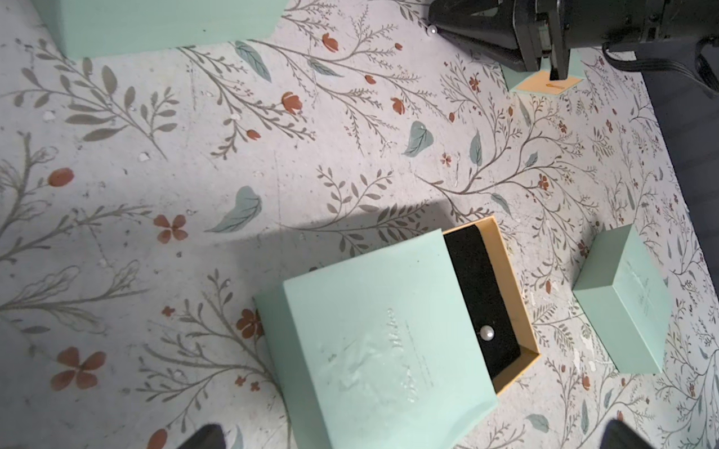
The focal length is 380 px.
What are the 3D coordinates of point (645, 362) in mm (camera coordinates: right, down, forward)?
(251, 114, 300)

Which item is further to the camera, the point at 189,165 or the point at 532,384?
the point at 532,384

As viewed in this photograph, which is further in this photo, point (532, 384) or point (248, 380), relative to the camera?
point (532, 384)

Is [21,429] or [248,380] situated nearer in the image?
[21,429]

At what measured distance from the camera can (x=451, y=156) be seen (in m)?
0.275

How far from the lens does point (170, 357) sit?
15.8cm

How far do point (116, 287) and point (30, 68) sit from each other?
8.4cm

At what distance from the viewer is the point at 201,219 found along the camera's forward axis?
17.7cm

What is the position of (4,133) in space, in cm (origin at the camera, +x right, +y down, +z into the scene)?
(-12.3, -3.0, 15.2)

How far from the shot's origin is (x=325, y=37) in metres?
0.239

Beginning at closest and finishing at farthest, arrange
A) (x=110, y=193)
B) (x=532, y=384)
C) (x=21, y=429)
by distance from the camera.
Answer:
(x=21, y=429), (x=110, y=193), (x=532, y=384)

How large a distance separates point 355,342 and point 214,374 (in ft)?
0.193

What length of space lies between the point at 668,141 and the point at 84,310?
0.787 m

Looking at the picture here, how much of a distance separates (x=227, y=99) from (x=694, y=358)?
1.886 feet

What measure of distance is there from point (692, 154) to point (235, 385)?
29.25 inches

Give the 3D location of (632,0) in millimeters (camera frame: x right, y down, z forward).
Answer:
(157, -121, 199)

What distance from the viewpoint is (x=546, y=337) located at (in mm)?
280

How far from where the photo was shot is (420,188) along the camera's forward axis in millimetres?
249

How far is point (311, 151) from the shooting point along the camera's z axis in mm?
214

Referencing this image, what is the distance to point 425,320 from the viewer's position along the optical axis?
0.587ft

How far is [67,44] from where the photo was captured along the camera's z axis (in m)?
0.161

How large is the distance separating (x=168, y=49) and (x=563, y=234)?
0.321 meters

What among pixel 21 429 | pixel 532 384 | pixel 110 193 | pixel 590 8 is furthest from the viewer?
pixel 532 384
